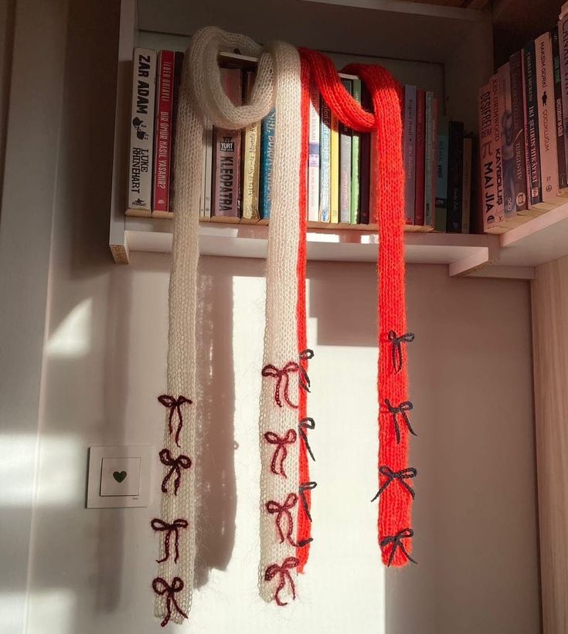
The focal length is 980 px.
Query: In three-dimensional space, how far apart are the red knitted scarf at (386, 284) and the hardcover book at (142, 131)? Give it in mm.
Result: 350 millimetres.
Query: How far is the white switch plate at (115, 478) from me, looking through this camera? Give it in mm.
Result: 1274 millimetres.
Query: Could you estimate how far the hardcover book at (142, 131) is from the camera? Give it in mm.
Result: 1186 millimetres.
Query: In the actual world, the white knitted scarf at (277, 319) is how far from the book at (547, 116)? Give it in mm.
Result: 398 millimetres.
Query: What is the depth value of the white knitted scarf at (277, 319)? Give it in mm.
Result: 1175 millimetres.
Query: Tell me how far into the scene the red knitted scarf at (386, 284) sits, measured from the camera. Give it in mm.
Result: 1200 millimetres.
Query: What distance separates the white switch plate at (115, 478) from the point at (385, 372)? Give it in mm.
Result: 381 millimetres.
